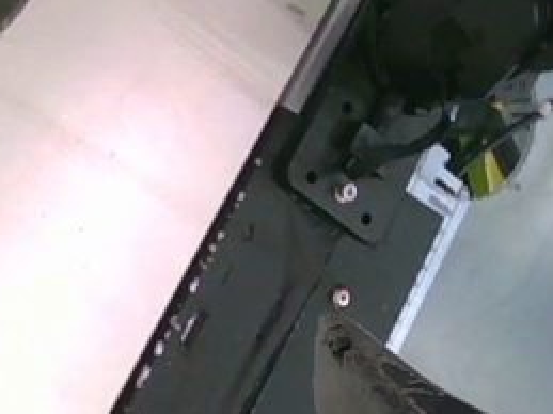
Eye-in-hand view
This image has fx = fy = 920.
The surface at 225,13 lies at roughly 43cm from the camera.
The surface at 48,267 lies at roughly 39cm from the camera.
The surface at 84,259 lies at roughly 40cm from the camera.
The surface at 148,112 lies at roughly 41cm from the camera.
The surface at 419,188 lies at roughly 50cm from the camera.
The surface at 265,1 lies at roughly 45cm from the camera.
